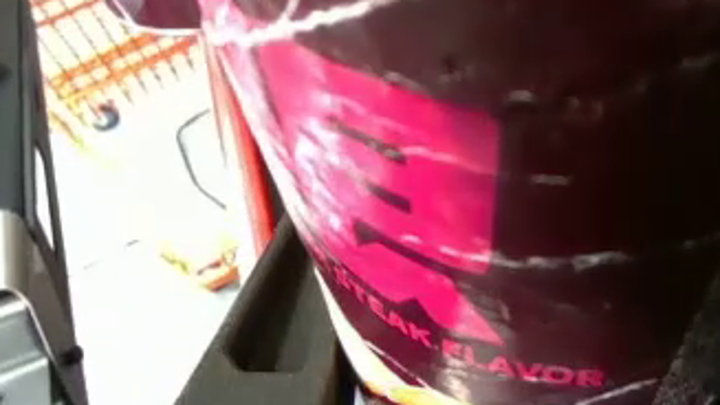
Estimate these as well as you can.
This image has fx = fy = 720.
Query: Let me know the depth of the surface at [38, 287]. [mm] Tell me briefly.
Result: The surface at [38, 287] has a depth from the camera of 384 millimetres.
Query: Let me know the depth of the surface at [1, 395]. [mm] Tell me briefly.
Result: The surface at [1, 395] has a depth from the camera of 373 millimetres.
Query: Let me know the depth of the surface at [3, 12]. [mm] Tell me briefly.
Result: The surface at [3, 12] has a depth from the camera of 483 millimetres.
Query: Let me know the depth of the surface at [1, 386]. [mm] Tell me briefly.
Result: The surface at [1, 386] has a depth from the camera of 375 millimetres.
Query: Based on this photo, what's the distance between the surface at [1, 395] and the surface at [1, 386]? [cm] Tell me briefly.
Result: The distance from the surface at [1, 395] to the surface at [1, 386] is 0.5 centimetres.
